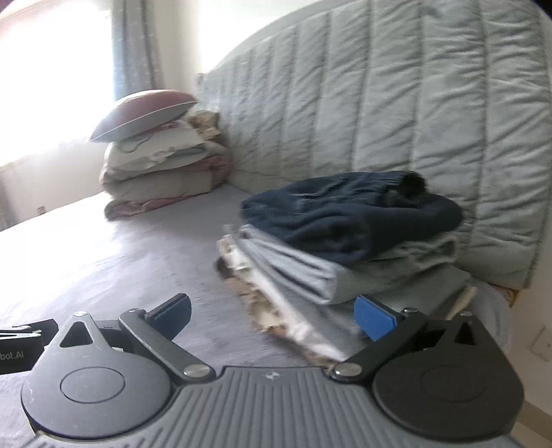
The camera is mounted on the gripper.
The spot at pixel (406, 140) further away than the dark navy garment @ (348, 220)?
yep
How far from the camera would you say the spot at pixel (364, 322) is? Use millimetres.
approx. 110 mm
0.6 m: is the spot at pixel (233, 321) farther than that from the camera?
nope
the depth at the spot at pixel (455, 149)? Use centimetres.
approx. 31.3 cm
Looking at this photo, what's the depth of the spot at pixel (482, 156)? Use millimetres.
approx. 276 mm
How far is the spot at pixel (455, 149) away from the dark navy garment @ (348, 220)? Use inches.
approx. 11.0 in
